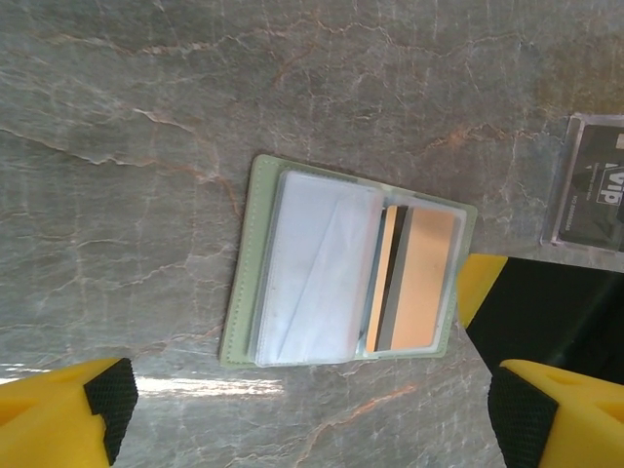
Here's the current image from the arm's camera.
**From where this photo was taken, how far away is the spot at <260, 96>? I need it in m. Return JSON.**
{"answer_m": 0.175}

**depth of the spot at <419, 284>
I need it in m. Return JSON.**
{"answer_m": 0.233}

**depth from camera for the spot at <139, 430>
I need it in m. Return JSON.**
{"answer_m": 0.173}

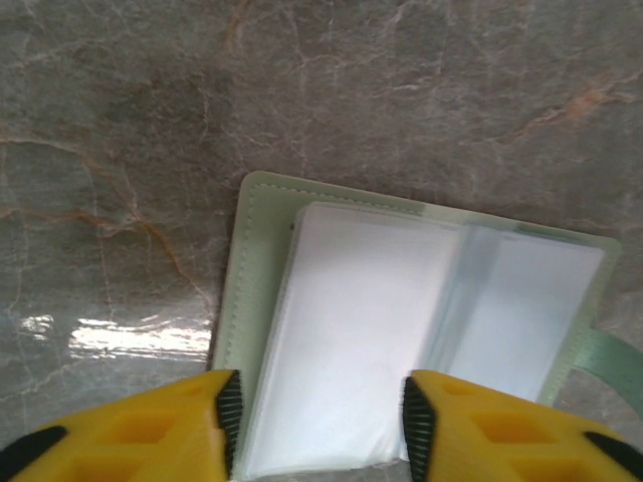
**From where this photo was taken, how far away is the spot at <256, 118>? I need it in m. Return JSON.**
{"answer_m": 0.106}

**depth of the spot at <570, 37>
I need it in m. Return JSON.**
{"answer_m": 0.131}

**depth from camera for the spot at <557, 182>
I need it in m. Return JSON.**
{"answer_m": 0.148}

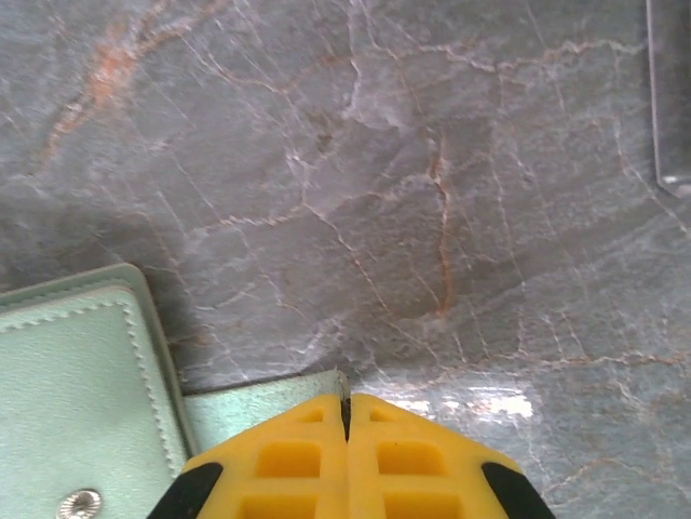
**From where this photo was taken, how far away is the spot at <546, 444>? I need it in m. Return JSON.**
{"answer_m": 0.106}

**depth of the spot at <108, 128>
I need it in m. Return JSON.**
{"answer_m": 0.108}

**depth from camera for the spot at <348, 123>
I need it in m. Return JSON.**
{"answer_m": 0.098}

